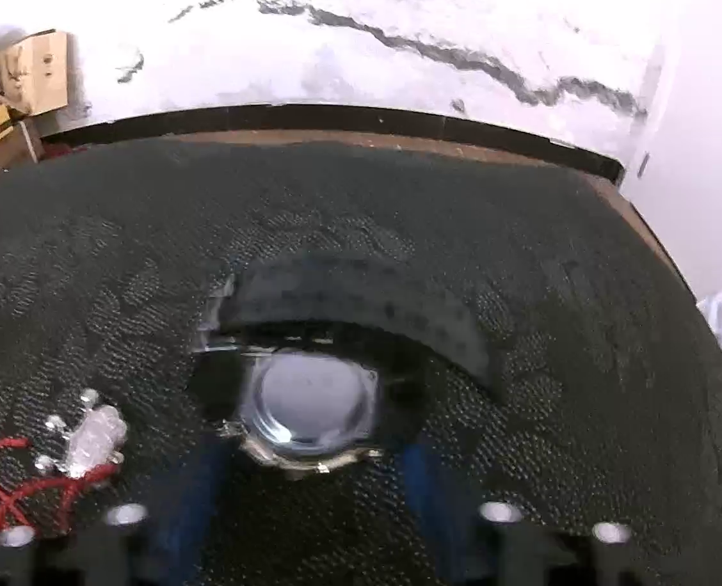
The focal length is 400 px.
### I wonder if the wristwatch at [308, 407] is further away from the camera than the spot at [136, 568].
yes

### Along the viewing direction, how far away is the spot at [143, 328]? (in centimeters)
I'd estimate 14.5 centimeters.

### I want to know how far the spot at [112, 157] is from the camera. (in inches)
Somewhere near 10.3 inches.

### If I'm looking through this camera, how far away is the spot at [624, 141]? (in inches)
50.6 inches, roughly.

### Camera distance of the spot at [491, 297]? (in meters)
Roughly 0.176 meters from the viewpoint.

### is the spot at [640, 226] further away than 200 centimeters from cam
no

